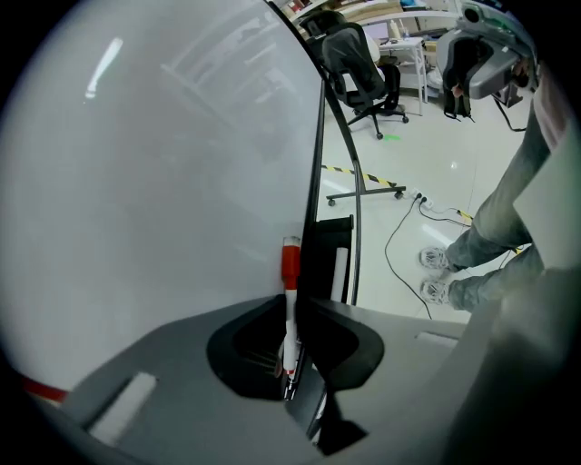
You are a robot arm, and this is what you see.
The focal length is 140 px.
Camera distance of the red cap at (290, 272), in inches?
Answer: Close to 4.5 inches.
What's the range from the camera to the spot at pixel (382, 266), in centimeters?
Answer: Close to 76.8 centimeters.
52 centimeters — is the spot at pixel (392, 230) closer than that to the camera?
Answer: No
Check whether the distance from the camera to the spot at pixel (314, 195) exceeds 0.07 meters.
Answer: Yes
